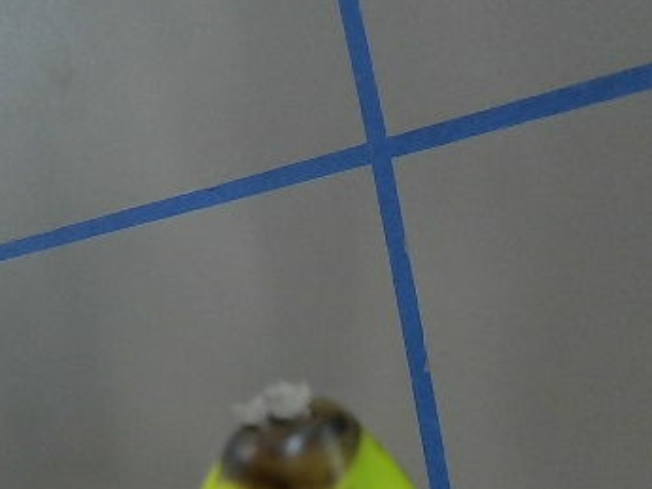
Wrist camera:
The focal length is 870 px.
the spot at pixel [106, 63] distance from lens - 48.4 centimetres
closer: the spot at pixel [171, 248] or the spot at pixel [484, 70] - the spot at pixel [484, 70]
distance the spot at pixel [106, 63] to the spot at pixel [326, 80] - 13.7 centimetres
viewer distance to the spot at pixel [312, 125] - 43.0 centimetres
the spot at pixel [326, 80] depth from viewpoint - 42.6 centimetres
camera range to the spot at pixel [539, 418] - 38.5 centimetres
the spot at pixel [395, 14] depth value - 41.1 centimetres
